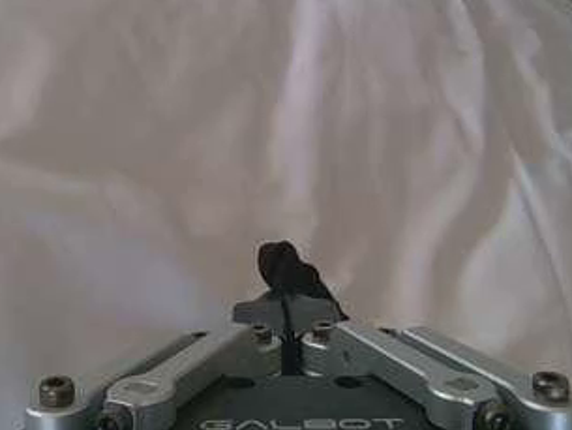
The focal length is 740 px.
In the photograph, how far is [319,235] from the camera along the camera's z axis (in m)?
0.43

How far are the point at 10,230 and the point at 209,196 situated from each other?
140 millimetres

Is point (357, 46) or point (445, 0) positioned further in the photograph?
point (445, 0)

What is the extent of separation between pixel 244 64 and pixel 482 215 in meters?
0.20

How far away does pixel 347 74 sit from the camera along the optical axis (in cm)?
58.6

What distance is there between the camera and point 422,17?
2.567ft

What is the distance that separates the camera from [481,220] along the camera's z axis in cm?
53.3

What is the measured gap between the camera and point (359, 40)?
0.65m

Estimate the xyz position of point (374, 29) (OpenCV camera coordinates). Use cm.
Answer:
(8.2, -17.4, 68.4)

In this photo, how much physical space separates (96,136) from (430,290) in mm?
217

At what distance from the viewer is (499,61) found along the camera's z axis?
0.83 metres

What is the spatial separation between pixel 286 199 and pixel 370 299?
7.5cm

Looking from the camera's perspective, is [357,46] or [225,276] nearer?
[225,276]

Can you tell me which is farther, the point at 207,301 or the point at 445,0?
the point at 445,0

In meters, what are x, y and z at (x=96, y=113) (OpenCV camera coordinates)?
(-0.099, -0.053, 0.377)

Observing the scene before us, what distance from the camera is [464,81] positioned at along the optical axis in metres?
0.70

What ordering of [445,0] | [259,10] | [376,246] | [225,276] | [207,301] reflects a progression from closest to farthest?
[207,301] → [225,276] → [376,246] → [259,10] → [445,0]

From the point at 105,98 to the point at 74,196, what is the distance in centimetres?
9.2

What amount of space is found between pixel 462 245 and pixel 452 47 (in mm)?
324

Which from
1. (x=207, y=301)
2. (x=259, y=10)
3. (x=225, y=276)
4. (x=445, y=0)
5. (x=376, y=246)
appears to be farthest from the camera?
(x=445, y=0)

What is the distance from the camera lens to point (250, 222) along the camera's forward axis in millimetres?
408

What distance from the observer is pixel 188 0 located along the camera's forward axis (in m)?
0.53

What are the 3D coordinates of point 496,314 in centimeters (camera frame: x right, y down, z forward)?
(12.5, 5.8, 45.7)
